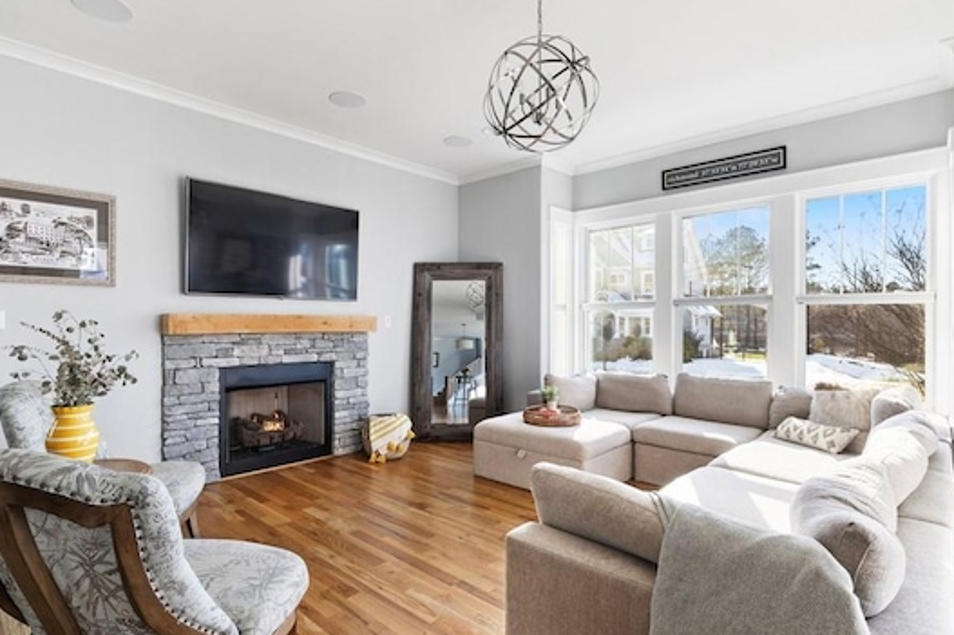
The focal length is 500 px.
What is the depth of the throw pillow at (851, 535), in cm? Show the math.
Endpoints: (801, 484), (897, 596)
Actual span: about 31.5 cm
Apparent span = sqrt((897 - 801)^2 + (596 - 484)^2) = 148 px
Distance = focal length * actual span / apparent span = 500 * 31.5 / 148 = 106.4 cm
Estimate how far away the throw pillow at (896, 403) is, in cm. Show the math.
Endpoints: (870, 419), (922, 397)
Actual span: about 33.7 cm
Apparent span = sqrt((922 - 870)^2 + (419 - 397)^2) = 56 px
Distance = focal length * actual span / apparent span = 500 * 33.7 / 56 = 300.9 cm
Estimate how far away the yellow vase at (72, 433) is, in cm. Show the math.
Endpoints: (81, 404), (81, 461)
Actual span: about 21.8 cm
Apparent span = 461 - 404 = 57 px
Distance = focal length * actual span / apparent span = 500 * 21.8 / 57 = 191.2 cm
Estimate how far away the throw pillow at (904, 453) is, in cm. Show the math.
Endpoints: (944, 425), (890, 489)
Actual span: about 29.4 cm
Apparent span = sqrt((944 - 890)^2 + (489 - 425)^2) = 84 px
Distance = focal length * actual span / apparent span = 500 * 29.4 / 84 = 175.0 cm
